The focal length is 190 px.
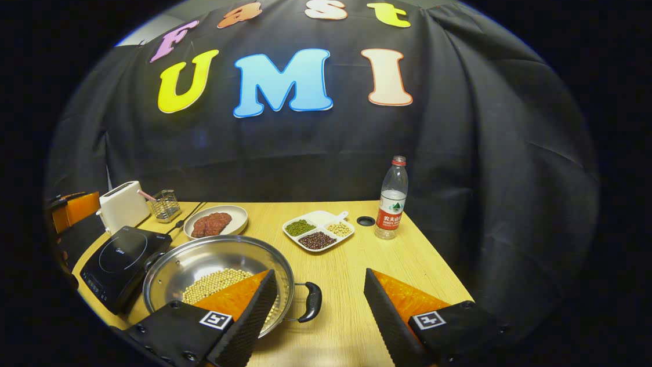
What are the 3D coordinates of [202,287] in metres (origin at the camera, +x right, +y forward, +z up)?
(-0.230, 0.236, -0.213)

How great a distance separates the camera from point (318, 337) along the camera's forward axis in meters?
0.179

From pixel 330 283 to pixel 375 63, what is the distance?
77.7 centimetres

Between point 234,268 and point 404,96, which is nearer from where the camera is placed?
point 234,268

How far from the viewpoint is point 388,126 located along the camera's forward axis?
1.997 feet

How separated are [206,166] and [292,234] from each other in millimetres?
494

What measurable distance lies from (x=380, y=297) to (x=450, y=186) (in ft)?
2.281

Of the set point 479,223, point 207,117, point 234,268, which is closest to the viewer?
point 234,268

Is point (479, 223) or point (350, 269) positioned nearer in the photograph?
point (350, 269)

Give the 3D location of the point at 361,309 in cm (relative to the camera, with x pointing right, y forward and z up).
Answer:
(5.9, 23.0, -22.8)

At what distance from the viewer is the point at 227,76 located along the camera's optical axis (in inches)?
20.93

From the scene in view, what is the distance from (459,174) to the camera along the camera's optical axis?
593 mm

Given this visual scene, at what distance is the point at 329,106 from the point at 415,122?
12.39 inches

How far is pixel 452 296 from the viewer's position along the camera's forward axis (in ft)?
0.720

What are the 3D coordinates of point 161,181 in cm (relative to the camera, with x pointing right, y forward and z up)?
(-78.8, 63.5, 3.2)

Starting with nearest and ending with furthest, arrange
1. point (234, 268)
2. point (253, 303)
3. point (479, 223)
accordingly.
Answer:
point (253, 303), point (234, 268), point (479, 223)

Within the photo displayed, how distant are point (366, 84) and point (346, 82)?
0.243ft

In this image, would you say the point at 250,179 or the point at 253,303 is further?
the point at 250,179

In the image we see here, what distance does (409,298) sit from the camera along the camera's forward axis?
0.084 meters

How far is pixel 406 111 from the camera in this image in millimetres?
587

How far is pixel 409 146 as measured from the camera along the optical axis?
627 mm

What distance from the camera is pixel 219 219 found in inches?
19.08

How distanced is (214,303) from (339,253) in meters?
0.342
